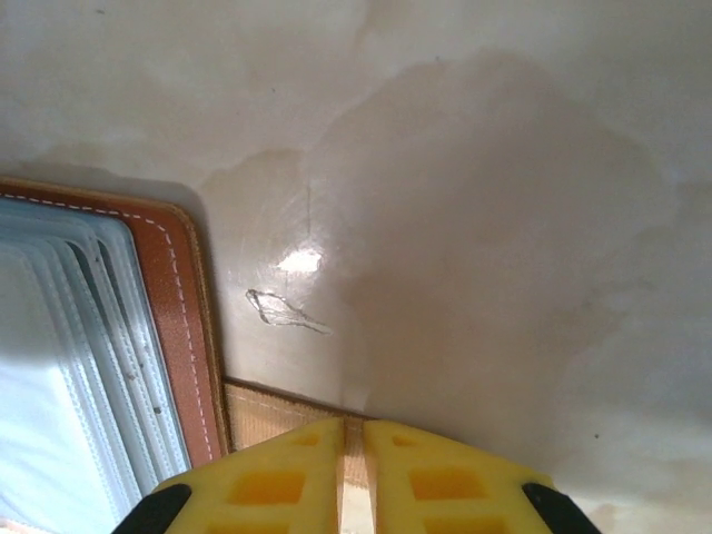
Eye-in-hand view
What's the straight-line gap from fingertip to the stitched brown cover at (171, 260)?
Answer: 5.2 centimeters
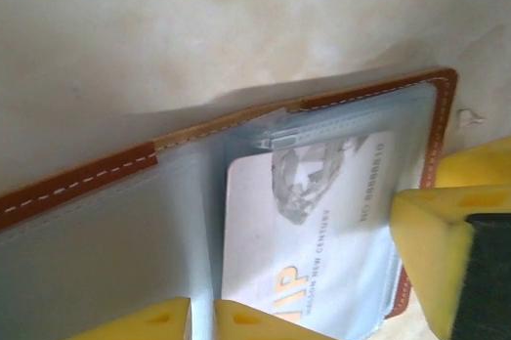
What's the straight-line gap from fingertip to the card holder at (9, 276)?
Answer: 4.6 centimeters
